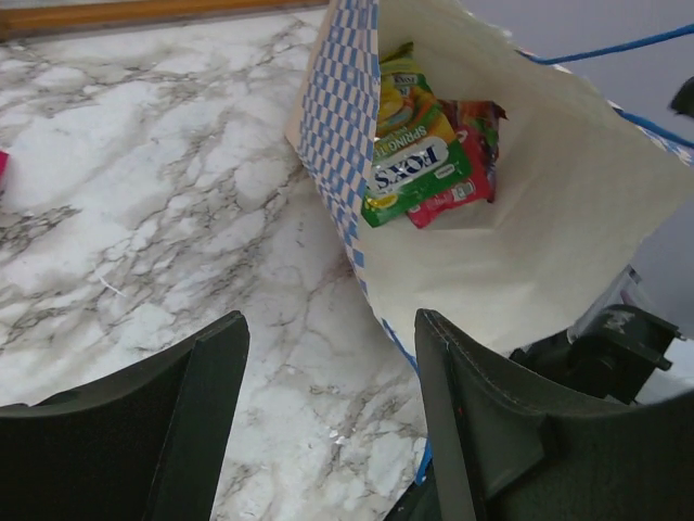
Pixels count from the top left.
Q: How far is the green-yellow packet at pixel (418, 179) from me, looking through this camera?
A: Its depth is about 48.2 cm.
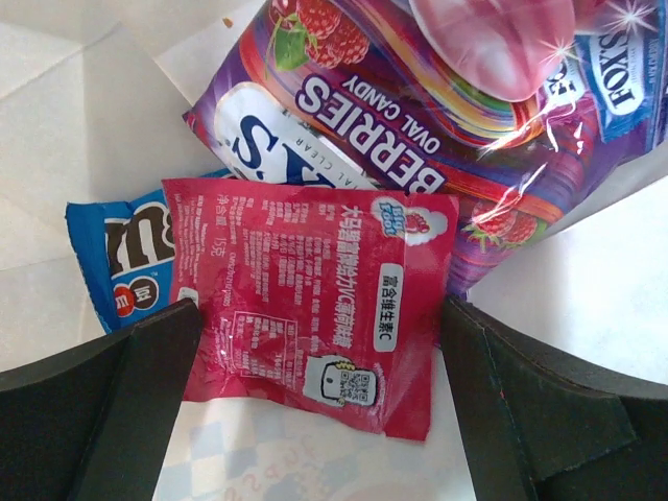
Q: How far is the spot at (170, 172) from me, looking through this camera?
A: Its depth is about 19.5 cm.
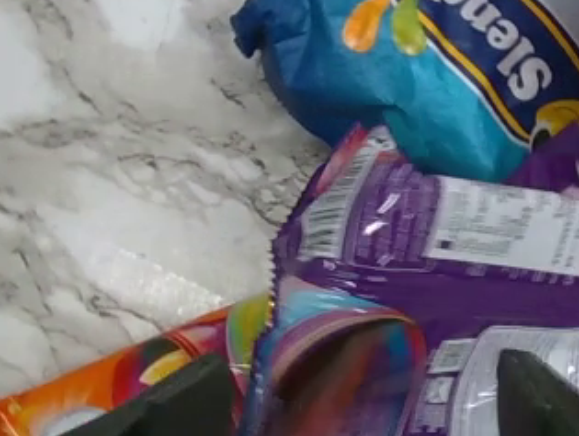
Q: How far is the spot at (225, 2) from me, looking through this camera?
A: Its depth is about 29.9 cm.
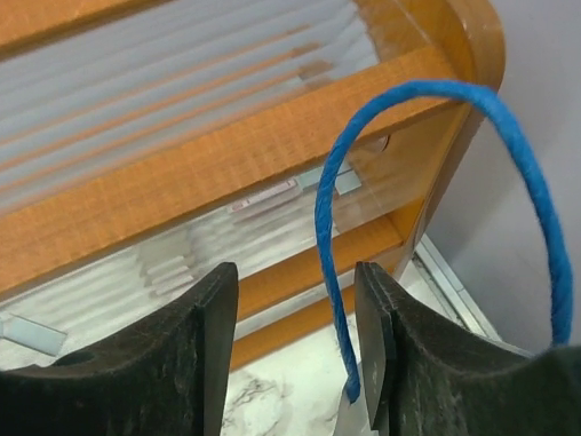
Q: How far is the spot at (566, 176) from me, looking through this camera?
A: Its depth is about 24.9 cm.
